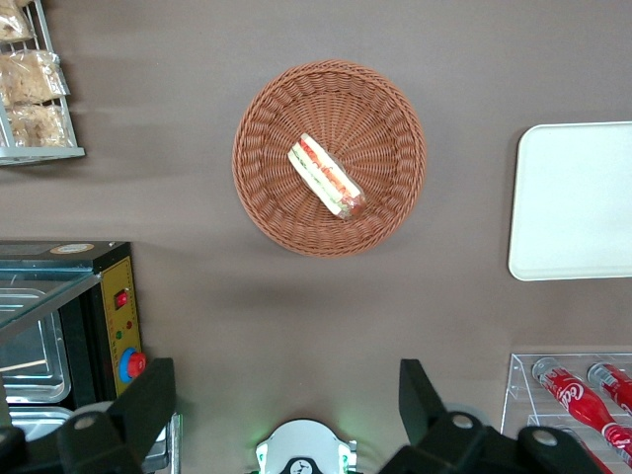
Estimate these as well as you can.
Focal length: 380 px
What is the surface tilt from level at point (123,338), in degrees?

about 89 deg

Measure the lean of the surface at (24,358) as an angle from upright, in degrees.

about 86 deg

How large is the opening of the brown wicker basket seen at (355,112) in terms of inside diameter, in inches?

about 11 inches

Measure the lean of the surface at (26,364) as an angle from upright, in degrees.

about 87 deg

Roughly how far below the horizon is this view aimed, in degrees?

about 76 deg

